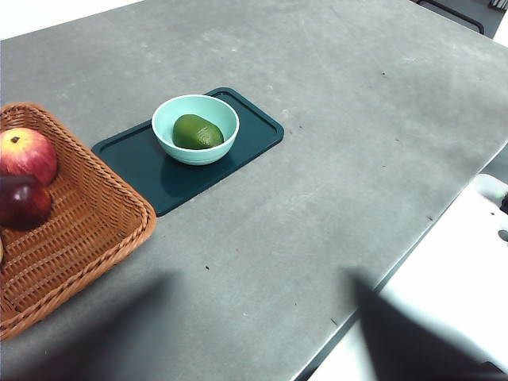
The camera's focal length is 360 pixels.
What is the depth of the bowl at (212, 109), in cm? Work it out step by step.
Physical span ≈ 11.9 cm
Edge pixels: (153, 129), (238, 129)
Span in pixels = 238 − 153 = 85 px
Depth = focal length × physical span ÷ span in pixels = 360 × 11.9 ÷ 85 = 50.4 cm
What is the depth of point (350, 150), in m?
0.59
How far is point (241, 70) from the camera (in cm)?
70.8
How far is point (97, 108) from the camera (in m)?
0.60
